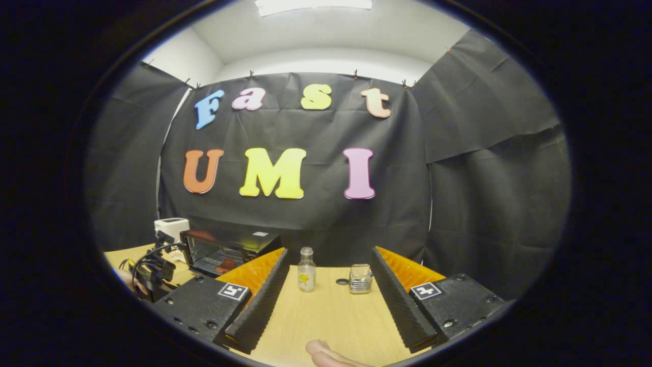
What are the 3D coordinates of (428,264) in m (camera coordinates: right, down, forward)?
(0.585, 0.508, 0.709)

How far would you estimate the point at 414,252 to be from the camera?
0.788 m

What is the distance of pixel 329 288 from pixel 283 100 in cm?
117.2

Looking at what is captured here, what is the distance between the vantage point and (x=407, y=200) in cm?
83.4

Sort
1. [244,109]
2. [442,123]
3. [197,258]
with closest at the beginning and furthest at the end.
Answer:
[197,258], [442,123], [244,109]

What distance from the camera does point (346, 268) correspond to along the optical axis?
0.679 meters

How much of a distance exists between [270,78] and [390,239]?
4.833 feet

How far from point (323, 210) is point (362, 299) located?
0.519 m

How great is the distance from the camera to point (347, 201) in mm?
829

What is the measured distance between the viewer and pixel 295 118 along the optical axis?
2.901 ft

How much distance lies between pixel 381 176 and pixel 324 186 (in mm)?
317

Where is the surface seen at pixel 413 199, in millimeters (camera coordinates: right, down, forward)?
(493, 79, 833)

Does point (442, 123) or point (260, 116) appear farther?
point (260, 116)

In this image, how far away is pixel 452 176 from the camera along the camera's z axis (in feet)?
2.131

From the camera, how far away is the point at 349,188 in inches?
32.93

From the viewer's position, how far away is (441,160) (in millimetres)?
725

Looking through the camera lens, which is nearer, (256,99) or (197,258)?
(197,258)

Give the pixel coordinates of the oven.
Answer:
(226, 250)
